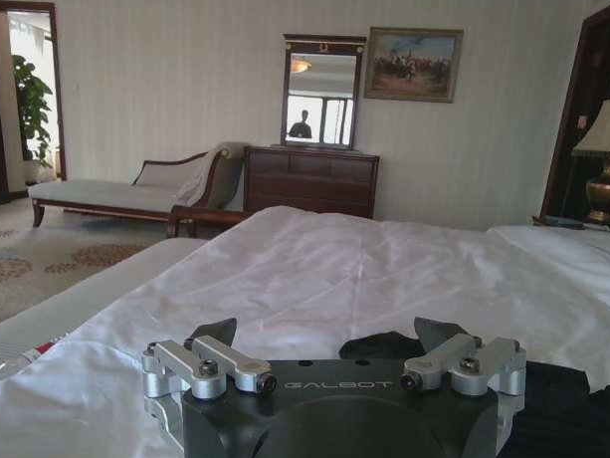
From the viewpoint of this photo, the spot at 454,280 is 3.5 ft away.
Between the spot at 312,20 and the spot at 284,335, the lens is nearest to the spot at 284,335.
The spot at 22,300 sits 7.0 ft from the camera.
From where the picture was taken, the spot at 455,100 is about 11.6 ft away.
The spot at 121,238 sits 11.1 ft from the camera.
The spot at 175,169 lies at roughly 12.8 ft from the camera.
